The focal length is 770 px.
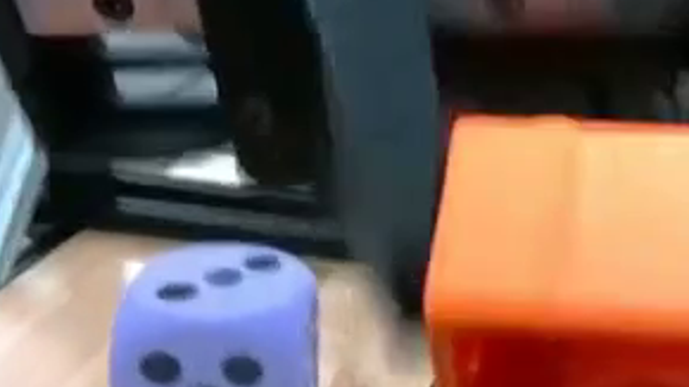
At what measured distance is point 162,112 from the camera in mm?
156

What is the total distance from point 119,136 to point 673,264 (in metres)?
0.13

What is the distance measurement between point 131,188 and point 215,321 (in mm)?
330

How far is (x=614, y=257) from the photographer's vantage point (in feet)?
0.17

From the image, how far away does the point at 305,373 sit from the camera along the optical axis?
0.35 meters

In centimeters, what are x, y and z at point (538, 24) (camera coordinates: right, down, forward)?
(3.1, -2.7, 12.1)

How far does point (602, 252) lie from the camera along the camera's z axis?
5.2 centimetres

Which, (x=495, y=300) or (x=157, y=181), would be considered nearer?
(x=495, y=300)

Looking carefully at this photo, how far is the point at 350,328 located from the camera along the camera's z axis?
18.88 inches

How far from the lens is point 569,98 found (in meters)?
0.13

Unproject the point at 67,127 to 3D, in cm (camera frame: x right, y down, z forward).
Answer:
(-4.9, -1.1, 15.5)

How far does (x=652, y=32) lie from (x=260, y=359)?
256 millimetres

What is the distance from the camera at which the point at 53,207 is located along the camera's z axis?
58.8cm

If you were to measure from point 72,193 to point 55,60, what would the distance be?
47.1 centimetres

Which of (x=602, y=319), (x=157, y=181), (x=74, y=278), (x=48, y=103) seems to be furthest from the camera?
(x=157, y=181)

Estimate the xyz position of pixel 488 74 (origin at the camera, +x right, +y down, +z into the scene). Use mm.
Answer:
(24, -20, 128)

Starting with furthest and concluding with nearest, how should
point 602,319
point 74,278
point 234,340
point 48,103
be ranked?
point 74,278 → point 234,340 → point 48,103 → point 602,319

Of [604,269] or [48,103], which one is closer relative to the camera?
[604,269]

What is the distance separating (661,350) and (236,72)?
84 millimetres

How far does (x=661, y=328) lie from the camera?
0.160ft

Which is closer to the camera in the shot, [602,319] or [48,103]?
[602,319]

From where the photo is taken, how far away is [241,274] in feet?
1.21

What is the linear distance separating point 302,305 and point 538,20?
0.825 feet
